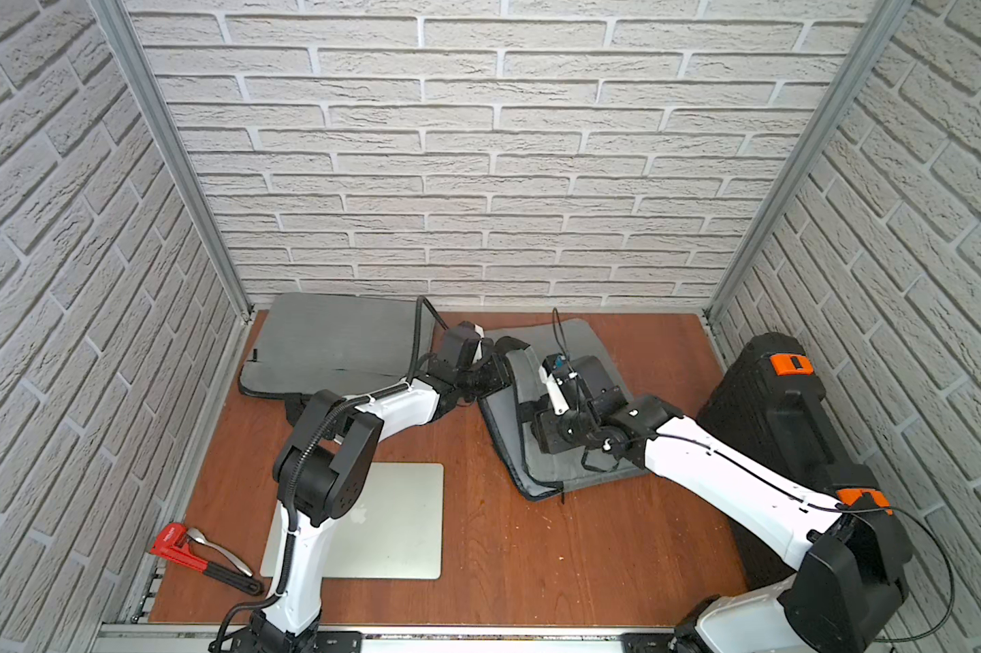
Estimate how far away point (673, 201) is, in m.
1.05
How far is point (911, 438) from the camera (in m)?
0.73
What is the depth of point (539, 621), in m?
0.80
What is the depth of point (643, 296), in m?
1.25
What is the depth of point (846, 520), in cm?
45.1
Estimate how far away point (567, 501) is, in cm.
92.3
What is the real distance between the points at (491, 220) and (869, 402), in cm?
75.6
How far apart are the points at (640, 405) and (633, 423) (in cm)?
3.6
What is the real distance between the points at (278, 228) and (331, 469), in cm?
73.2
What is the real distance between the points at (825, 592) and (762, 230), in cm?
85.6
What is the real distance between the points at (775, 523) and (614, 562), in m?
0.44
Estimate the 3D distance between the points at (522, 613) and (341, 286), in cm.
82.4
